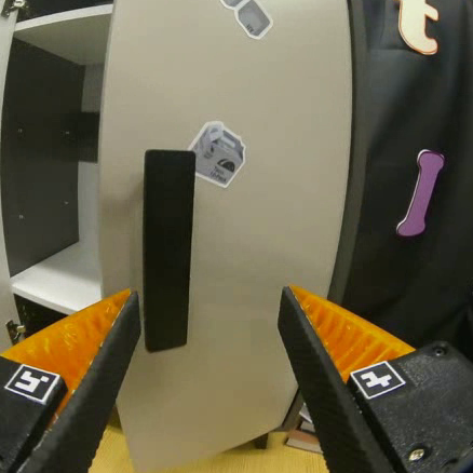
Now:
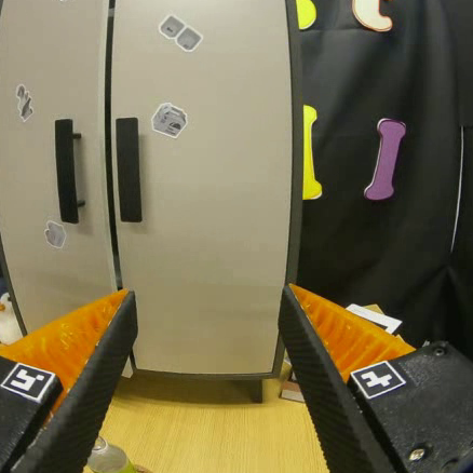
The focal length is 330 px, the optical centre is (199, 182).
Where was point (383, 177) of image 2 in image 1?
[417, 212]
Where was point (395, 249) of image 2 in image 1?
[418, 288]
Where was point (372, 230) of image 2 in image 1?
[399, 266]
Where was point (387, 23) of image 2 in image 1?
[432, 45]
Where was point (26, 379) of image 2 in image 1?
on the gripper
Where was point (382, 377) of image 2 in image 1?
on the gripper
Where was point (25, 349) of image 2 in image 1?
on the gripper
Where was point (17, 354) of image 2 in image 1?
on the gripper
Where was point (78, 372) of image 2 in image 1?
on the gripper
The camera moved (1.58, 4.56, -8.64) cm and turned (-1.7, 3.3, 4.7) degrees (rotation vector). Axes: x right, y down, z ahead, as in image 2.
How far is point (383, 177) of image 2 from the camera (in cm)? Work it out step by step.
In image 1: (417, 212)
Lens distortion: too large to triangulate
Depth ≈ 96.1 cm
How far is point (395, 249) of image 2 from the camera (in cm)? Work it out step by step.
In image 1: (418, 288)
Lens distortion: too large to triangulate
Depth ≈ 98.1 cm
